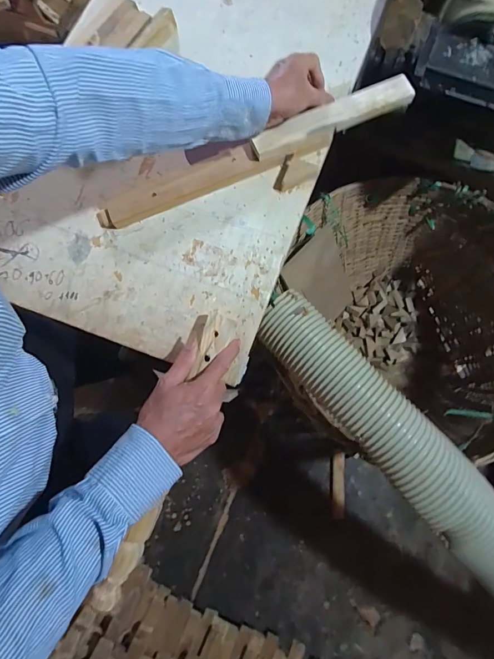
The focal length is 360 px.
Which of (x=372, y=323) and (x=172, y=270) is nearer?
(x=172, y=270)

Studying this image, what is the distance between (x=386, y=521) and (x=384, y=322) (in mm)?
701

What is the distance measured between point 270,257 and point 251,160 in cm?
16.0

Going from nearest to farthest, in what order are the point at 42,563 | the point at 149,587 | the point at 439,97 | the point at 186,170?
the point at 42,563 < the point at 186,170 < the point at 439,97 < the point at 149,587

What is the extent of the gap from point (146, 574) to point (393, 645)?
84.4cm

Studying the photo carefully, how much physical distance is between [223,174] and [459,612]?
1.526m

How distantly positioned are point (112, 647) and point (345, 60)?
57.09 inches

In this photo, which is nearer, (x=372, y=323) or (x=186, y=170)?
(x=186, y=170)

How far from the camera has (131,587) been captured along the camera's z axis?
117.8cm

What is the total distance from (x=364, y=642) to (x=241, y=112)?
5.283ft

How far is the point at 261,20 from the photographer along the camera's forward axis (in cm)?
61.0

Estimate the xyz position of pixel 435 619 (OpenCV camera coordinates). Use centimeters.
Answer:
(62.6, 94.4, 127.5)

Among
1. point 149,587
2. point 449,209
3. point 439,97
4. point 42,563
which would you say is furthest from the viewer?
point 149,587

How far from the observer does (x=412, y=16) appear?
1773 millimetres

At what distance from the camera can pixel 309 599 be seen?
52.11 inches

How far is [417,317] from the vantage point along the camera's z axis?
1316 mm

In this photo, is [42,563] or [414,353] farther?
[414,353]

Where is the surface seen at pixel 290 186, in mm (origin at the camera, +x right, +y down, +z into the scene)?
(70, -231, 553)

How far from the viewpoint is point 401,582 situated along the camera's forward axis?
128.8cm

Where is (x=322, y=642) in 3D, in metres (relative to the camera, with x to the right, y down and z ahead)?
(0.251, 0.998, 1.284)

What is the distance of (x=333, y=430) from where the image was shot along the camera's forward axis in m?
0.830

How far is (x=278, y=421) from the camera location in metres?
1.401

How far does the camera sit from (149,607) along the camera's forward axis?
1.161 m
